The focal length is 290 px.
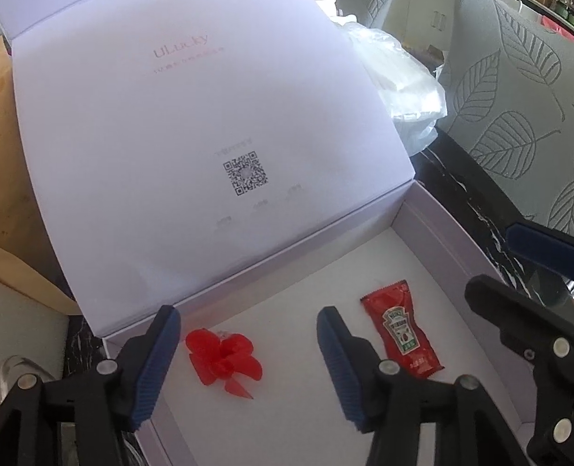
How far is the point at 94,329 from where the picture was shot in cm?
12.1

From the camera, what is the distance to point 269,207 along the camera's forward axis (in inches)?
5.93

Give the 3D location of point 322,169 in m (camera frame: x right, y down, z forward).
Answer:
(0.020, -0.036, 0.161)

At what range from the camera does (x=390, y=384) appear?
6.9 centimetres

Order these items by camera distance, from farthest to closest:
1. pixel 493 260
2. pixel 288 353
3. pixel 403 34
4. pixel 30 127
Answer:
pixel 403 34 > pixel 493 260 > pixel 288 353 > pixel 30 127

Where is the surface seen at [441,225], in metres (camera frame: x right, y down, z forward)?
(0.107, -0.005, 0.179)

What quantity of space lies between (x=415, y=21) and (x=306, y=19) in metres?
0.35

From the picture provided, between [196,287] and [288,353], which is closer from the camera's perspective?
[196,287]

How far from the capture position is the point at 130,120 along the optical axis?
0.13 m

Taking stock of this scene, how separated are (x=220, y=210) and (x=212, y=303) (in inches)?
2.10

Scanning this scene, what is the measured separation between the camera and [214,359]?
0.482ft

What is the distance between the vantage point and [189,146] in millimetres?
138

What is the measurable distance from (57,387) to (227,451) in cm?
12.6

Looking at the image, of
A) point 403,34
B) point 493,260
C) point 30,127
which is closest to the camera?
point 30,127

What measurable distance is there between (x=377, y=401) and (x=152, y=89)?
17.1 cm

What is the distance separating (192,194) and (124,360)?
8.8 cm

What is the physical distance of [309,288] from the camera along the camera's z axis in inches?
7.91

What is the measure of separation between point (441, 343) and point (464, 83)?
1.259 ft

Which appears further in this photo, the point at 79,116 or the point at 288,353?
the point at 288,353

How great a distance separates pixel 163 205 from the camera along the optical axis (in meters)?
0.13

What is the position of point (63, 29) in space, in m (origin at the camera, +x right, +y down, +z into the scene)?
(-0.141, -0.138, 0.111)

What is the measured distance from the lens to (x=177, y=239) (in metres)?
0.14

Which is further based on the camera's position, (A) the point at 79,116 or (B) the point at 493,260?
(B) the point at 493,260
